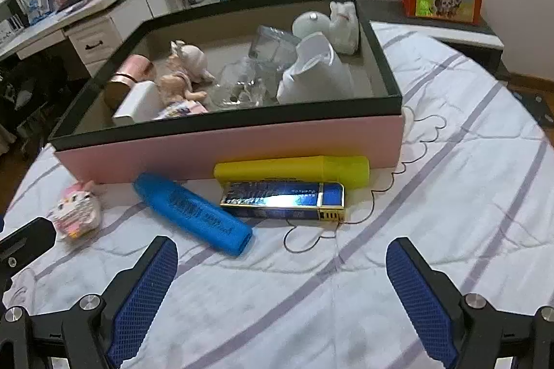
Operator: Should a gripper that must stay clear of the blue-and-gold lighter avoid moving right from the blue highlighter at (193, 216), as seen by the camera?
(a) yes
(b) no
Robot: a
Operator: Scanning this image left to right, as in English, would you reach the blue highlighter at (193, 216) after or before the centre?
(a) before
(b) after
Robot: a
